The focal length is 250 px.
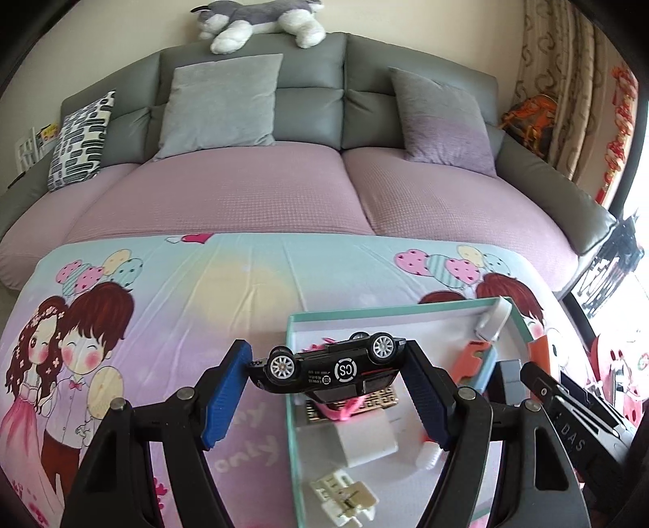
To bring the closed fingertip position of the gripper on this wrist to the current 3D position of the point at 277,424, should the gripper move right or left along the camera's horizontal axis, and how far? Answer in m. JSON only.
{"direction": "left", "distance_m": 0.041}

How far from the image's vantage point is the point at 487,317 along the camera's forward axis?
0.265 meters

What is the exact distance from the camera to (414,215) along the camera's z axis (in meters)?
0.471

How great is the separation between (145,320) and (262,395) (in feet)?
0.559

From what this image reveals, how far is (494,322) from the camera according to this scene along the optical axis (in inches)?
9.25

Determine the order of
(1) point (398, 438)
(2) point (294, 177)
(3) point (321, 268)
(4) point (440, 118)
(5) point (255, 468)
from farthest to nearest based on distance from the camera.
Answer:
(4) point (440, 118)
(2) point (294, 177)
(3) point (321, 268)
(1) point (398, 438)
(5) point (255, 468)

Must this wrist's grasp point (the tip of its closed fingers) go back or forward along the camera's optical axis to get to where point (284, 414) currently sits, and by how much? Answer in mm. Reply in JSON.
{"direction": "forward", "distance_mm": 69}

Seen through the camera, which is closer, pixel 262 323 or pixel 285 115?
pixel 262 323

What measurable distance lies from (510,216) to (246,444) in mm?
741

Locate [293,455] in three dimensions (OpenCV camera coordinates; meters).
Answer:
(-0.023, 0.133, 0.154)

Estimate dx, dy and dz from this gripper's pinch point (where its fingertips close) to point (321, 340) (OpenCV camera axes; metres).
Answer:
(-0.002, 0.027, 0.120)

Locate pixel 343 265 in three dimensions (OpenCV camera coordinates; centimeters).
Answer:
(2.7, -1.9, 33.2)

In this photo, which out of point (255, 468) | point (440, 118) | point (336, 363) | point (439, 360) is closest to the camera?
point (336, 363)

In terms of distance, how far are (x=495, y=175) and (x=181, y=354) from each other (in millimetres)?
1077

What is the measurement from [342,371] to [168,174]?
2.198 ft

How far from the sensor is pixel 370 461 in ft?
0.559

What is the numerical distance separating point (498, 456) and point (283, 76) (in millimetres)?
1110

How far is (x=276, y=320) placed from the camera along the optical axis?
265 millimetres

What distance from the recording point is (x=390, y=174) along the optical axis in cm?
59.8

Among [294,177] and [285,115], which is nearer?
[294,177]

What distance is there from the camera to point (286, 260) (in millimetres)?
330

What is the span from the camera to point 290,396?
19.1 centimetres

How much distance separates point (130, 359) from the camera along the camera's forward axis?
206 millimetres

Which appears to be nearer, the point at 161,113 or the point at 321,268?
the point at 321,268

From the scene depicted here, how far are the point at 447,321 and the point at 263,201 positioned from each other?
375mm

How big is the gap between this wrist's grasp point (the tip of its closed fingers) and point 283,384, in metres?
0.041

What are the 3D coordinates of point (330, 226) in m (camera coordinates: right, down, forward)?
(0.012, -0.093, 0.431)
